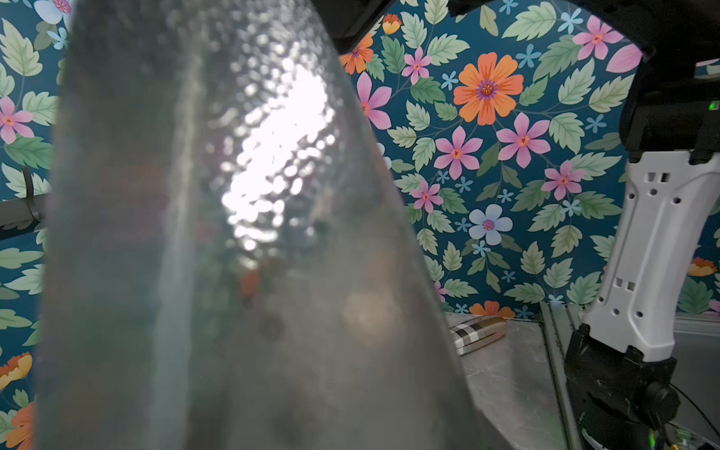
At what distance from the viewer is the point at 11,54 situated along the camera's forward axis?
406 mm

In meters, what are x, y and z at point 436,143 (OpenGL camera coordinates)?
(0.157, 0.160, -0.638)

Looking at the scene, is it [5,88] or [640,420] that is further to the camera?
[5,88]

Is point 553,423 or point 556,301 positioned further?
point 556,301

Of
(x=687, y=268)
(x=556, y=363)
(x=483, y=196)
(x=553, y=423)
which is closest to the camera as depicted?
(x=687, y=268)

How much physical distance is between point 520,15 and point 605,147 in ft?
0.851

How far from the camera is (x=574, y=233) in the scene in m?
0.605

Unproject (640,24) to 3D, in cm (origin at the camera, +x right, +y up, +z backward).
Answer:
(20.9, 14.0, -24.0)

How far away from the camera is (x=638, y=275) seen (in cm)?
30.5

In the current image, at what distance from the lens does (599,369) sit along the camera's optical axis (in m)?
0.334

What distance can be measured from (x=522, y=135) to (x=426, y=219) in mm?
244

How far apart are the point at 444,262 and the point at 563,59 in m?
0.419

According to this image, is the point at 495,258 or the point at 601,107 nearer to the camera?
the point at 601,107

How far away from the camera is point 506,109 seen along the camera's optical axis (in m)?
0.579

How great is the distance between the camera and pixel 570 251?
61.9 cm

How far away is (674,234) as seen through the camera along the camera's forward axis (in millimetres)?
287

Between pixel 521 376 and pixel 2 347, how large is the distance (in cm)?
82.6

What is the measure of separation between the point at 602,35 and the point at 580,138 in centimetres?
14.8

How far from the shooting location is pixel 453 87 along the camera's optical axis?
0.596 m

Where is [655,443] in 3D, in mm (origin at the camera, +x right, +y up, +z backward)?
(307, -214, -322)

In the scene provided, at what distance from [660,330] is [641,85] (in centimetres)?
22.1

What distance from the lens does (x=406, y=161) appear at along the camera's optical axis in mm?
671

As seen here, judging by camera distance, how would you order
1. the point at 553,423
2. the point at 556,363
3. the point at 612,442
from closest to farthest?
the point at 612,442 < the point at 553,423 < the point at 556,363
